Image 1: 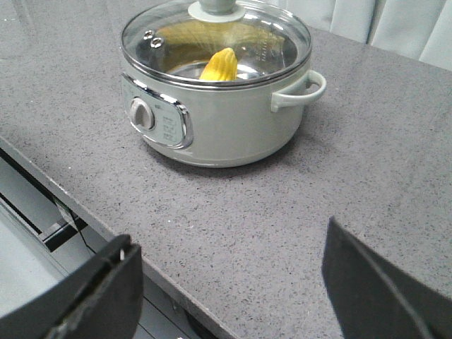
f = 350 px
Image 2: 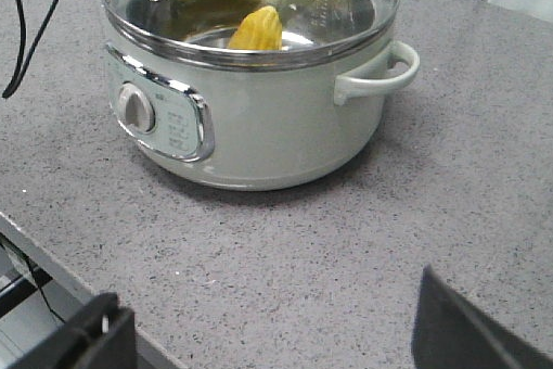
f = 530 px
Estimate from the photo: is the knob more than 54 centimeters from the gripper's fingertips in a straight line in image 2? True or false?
false

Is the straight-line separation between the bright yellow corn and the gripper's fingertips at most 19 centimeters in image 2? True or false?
false

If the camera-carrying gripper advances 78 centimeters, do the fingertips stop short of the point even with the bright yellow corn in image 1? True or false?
false

